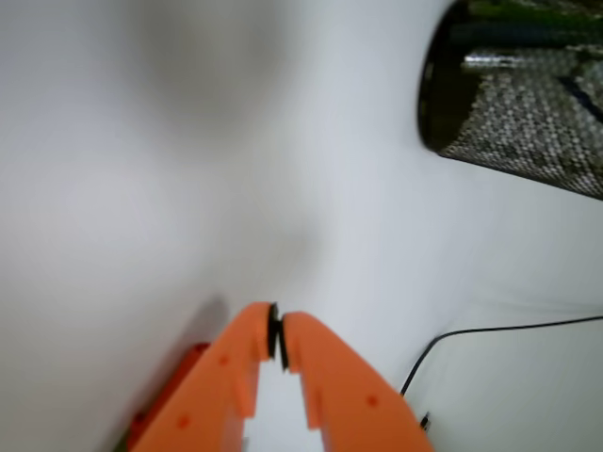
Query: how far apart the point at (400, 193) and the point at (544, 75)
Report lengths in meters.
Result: 0.085 meters or so.
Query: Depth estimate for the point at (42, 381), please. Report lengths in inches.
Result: I'd say 3.0 inches.
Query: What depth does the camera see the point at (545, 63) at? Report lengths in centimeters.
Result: Close to 14.2 centimeters.
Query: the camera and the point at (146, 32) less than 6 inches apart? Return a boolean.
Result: true
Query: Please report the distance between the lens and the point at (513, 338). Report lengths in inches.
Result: About 24.9 inches from the camera.
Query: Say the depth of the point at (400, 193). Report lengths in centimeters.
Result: The camera is 19.3 centimeters from the point at (400, 193).
